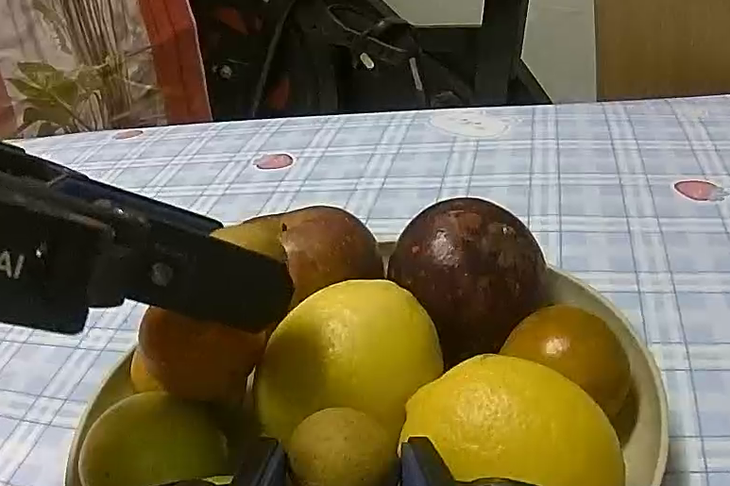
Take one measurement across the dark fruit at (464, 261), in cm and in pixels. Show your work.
Real size ≈ 5.3 cm
Edges: (429, 208), (510, 331)
Size in the image = √((510 − 429)² + (331 − 208)²) = 147 px
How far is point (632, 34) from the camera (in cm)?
55.2
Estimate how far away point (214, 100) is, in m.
1.46
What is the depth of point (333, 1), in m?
1.17
